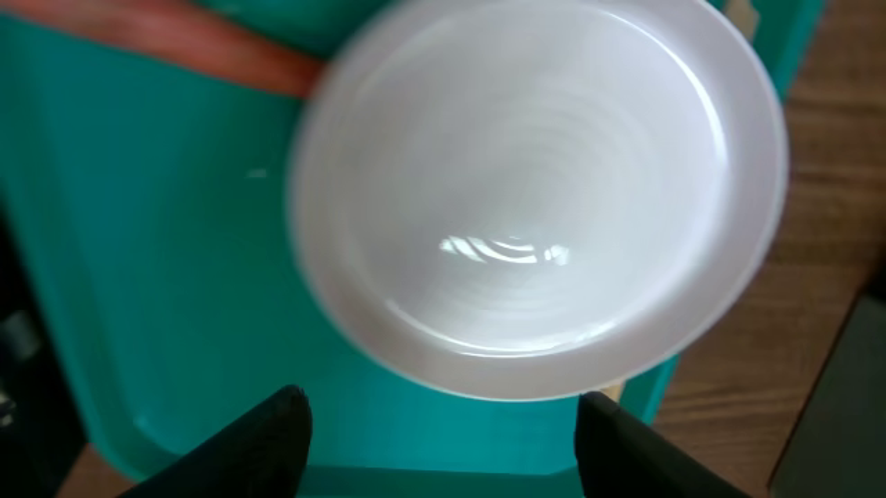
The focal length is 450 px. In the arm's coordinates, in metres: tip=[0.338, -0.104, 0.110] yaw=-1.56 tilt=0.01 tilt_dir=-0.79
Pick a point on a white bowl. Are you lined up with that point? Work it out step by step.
White bowl: pixel (540, 173)
Spot straight below the gripper: (440, 215)
Offset right in the picture: about 0.042 m
Offset up in the picture: about 0.020 m
Picture right, in the arm's axes = (cos(yaw), sin(yaw)) = (cos(-1.56), sin(-1.56)) = (0.011, -1.000)
Picture up, in the arm's axes = (-sin(yaw), cos(yaw)) = (1.000, 0.011)
Move = offset right * picture right + offset up * picture up = 0.042 * (0.011, -1.000) + 0.020 * (1.000, 0.011) = (0.020, -0.042) m
Goal = tip + move = (0.338, -0.104) + (0.020, -0.042) = (0.358, -0.146) m
Distance to move = sqrt(0.020^2 + (-0.042)^2) = 0.047 m
Lined up (within 0.02 m)? 0.047 >= 0.02, so no
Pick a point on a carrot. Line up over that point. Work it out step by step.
Carrot: pixel (168, 29)
Spot straight below the gripper: (440, 215)
Offset right in the picture: about -0.090 m
Offset up in the picture: about 0.074 m
Picture right, in the arm's axes = (cos(yaw), sin(yaw)) = (cos(-1.56), sin(-1.56)) = (0.011, -1.000)
Picture up, in the arm's axes = (-sin(yaw), cos(yaw)) = (1.000, 0.011)
Move = offset right * picture right + offset up * picture up = -0.090 * (0.011, -1.000) + 0.074 * (1.000, 0.011) = (0.073, 0.091) m
Goal = tip + move = (0.338, -0.104) + (0.073, 0.091) = (0.411, -0.013) m
Distance to move = sqrt(0.073^2 + 0.091^2) = 0.117 m
Lined up to begin with (within 0.02 m)? 0.117 >= 0.02, so no
